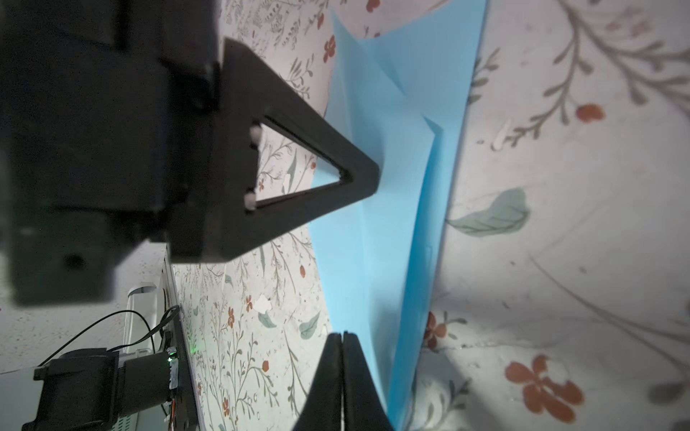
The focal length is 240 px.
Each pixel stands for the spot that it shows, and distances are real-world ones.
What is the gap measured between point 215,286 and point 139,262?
40.8 cm

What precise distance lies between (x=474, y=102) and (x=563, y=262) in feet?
0.20

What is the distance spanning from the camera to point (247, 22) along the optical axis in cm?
31.5

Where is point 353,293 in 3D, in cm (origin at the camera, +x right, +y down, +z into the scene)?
(0.5, 4.2, 12.9)

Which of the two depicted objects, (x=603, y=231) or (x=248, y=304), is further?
(x=248, y=304)

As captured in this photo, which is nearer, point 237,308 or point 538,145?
point 538,145

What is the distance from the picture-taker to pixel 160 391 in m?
0.32

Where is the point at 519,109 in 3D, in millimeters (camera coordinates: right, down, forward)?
(61, -33, 84)

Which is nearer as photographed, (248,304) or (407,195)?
(407,195)

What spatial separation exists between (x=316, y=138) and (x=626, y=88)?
0.305 ft

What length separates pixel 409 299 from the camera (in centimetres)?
10.4

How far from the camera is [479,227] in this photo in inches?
3.50

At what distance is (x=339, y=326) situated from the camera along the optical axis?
0.13 m

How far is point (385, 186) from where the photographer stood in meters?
0.12

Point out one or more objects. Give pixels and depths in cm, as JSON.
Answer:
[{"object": "paper", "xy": [392, 223], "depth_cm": 11.4}]

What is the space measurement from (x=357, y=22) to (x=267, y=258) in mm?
175

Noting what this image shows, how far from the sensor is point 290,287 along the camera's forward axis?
17.5 centimetres

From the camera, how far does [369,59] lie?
0.14 metres
